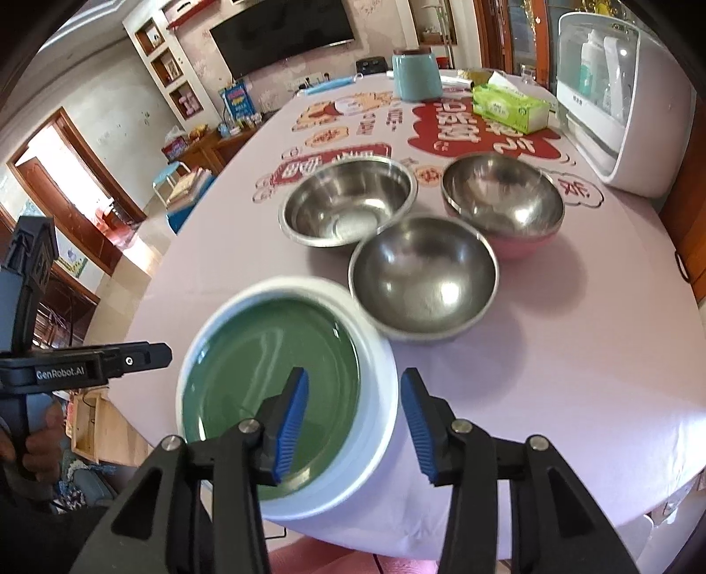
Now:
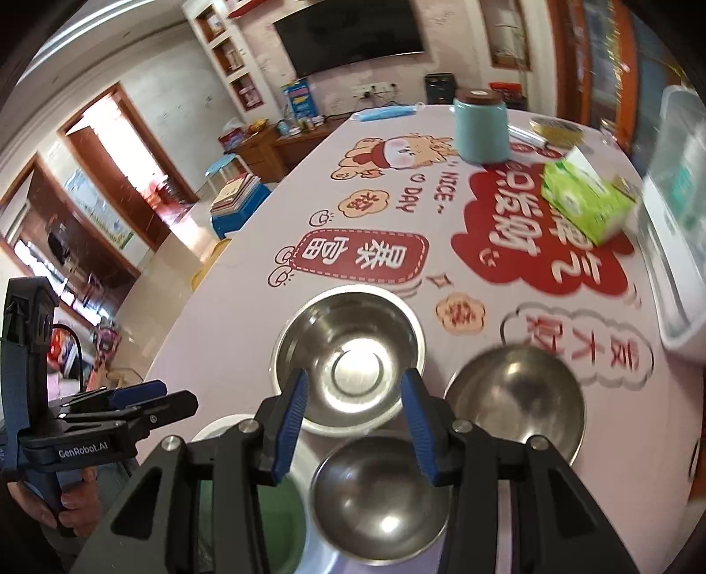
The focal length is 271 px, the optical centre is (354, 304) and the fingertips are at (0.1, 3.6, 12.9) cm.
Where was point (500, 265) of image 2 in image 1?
[451, 149]
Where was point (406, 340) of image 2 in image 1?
[396, 185]
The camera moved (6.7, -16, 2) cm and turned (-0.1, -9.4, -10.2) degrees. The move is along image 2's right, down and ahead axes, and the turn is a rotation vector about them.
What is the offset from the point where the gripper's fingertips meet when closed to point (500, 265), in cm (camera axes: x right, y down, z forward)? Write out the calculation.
Same point in image 1: (451, 149)
Lens distortion: too large to triangulate
Depth by eye ≈ 30.0 cm
Right of the camera ≈ 18.1 cm
Down from the camera ≈ -4.8 cm
From the fingertips = (right, down, depth) - fingertips = (18.1, -4.8, 30.0) - (0.1, 3.6, 12.9) = (18.0, -8.4, 17.1) cm
Would the fingertips close on that exact spot? no
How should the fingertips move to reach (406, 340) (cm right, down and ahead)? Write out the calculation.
Same point in image 1: (396, 185)
Lens distortion: too large to triangulate
Depth by eye ≈ 25.1 cm
Right of the camera = (x - centre x) * depth / focal length = (406 - 354) * 25.1 / 271 = 4.8 cm
Down from the camera = (y - centre y) * depth / focal length = (340 - 304) * 25.1 / 271 = 3.3 cm
From the fingertips = (right, down, depth) - fingertips = (4.8, 3.3, 25.1) - (0.1, 3.6, 12.9) = (4.7, -0.3, 12.2) cm
Would the fingertips close on that exact spot? no
